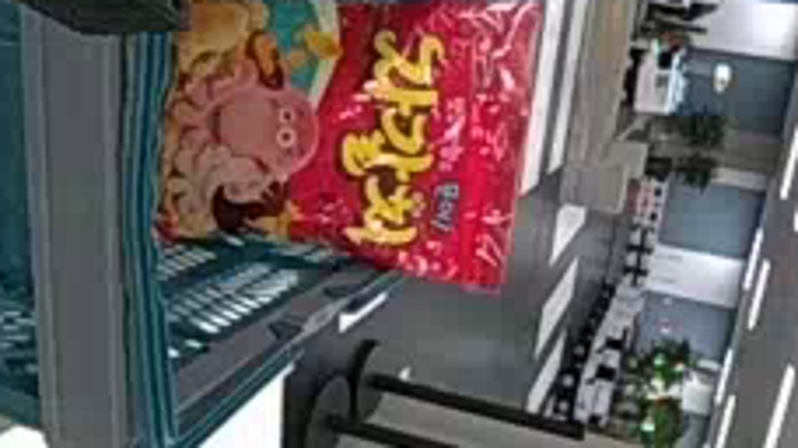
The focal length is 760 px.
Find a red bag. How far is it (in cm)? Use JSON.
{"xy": [344, 124], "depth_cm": 42.4}
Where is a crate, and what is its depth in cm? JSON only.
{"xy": [92, 334], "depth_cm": 24.9}
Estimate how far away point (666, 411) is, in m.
10.344
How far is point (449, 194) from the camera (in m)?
0.457
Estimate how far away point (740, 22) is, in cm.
1318.6
